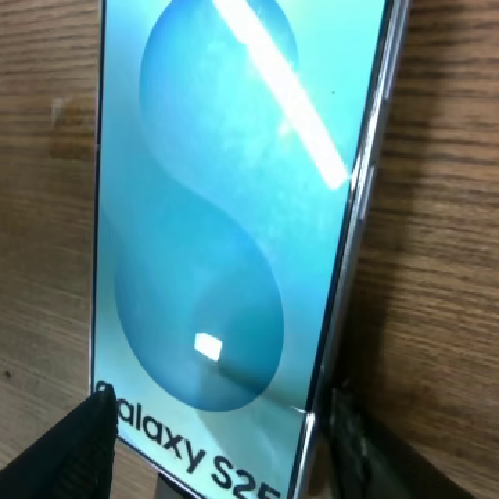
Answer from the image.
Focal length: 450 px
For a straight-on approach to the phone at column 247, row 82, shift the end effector 0.5 cm to the right and 6.4 cm up.
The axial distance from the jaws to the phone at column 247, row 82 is 1.7 cm.
